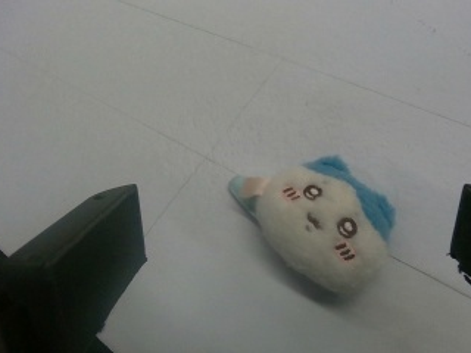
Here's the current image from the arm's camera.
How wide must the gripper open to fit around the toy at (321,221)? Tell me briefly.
Something like 0.065 m.
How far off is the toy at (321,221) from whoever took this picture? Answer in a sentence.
The camera is 0.136 m from the toy at (321,221).
